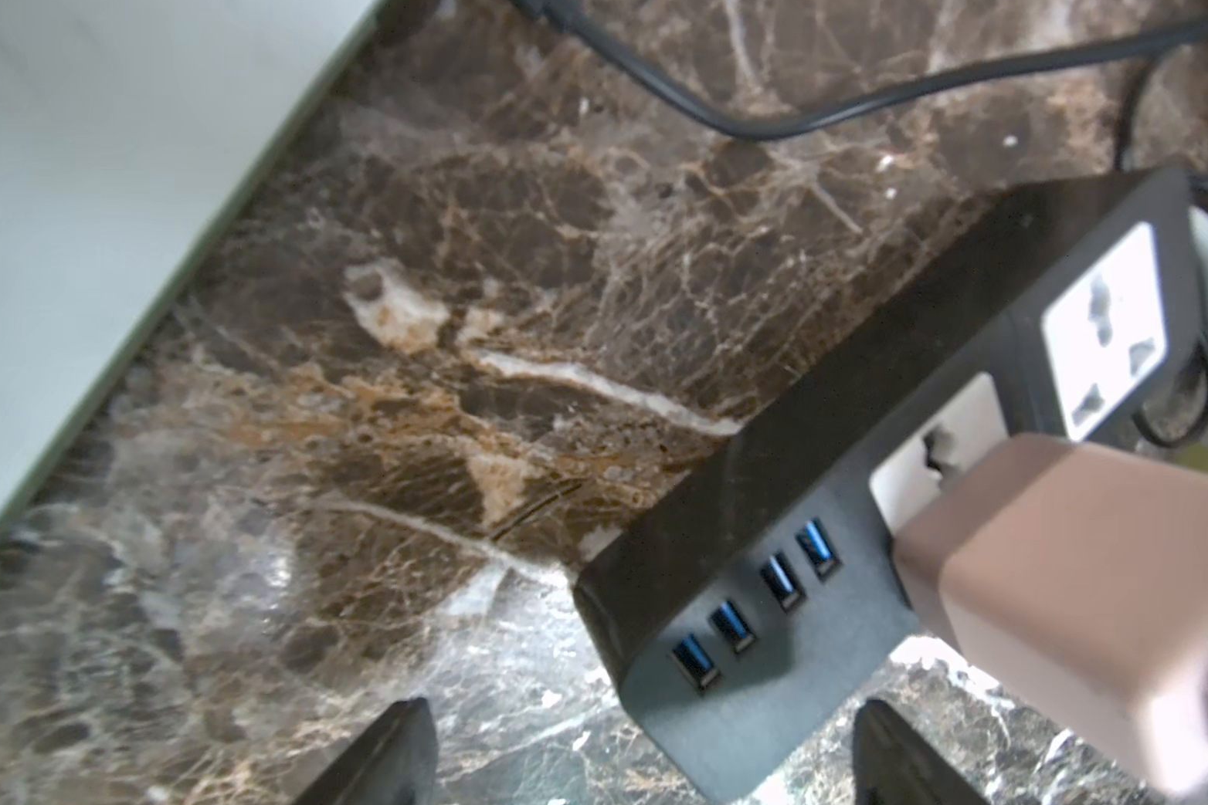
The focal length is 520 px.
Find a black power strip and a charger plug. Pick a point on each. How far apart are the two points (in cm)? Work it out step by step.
Black power strip: pixel (744, 610), depth ≈ 9.6 cm
Charger plug: pixel (1120, 577), depth ≈ 7.6 cm
Offset in the image plane ≈ 5.2 cm
Depth offset = 9.6 - 7.6 = 2.0 cm
Distance = sqrt(offset in the image plane^2 + depth offset^2) = sqrt(5.2^2 + 2.0^2) = 5.6 cm
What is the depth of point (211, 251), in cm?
8.1
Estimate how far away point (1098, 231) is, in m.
0.11
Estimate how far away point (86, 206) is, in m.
0.07
